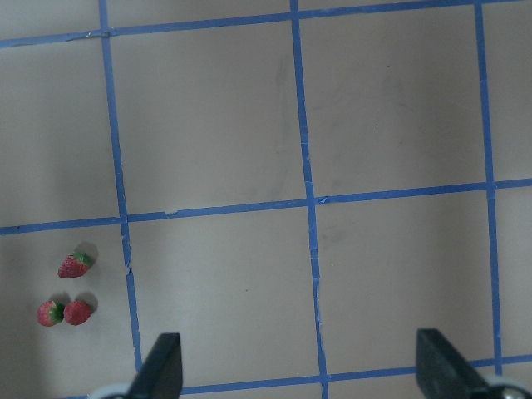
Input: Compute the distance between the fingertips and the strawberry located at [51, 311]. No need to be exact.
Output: 0.43 meters
